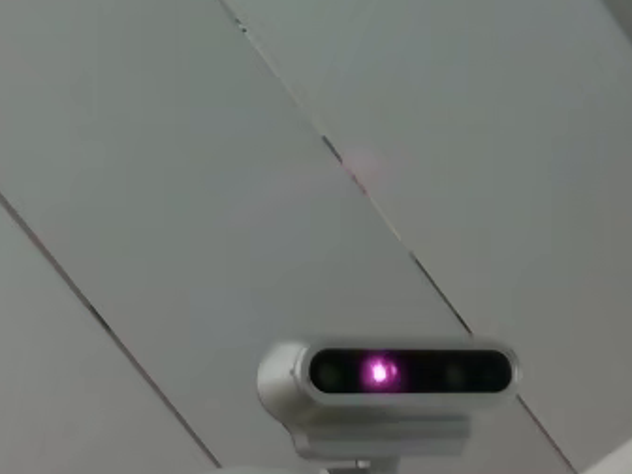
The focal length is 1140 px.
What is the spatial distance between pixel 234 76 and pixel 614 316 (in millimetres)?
524

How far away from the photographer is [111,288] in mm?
1361

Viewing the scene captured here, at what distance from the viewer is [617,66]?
1258mm

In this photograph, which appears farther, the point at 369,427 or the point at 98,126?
the point at 98,126

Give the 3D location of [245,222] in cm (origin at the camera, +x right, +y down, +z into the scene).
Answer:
(-8.3, -1.7, 134.0)

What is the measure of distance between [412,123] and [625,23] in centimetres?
25.8

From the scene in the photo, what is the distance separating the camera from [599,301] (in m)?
1.333

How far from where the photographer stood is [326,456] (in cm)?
36.6

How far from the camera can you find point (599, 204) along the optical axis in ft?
4.269

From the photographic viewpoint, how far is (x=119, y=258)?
1.352 metres

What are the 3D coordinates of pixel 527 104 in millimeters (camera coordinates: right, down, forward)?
(239, -150, 1280)

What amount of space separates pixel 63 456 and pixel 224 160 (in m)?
0.422

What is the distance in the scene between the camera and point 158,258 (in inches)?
53.25

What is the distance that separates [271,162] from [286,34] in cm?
14.9

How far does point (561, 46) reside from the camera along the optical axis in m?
1.260

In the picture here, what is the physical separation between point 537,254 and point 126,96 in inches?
20.06

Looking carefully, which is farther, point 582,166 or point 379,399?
point 582,166

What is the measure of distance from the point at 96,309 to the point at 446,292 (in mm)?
418

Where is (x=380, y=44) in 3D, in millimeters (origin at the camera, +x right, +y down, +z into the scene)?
(73, -218, 1280)

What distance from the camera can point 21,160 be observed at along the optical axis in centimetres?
132.7

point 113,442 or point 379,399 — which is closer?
point 379,399
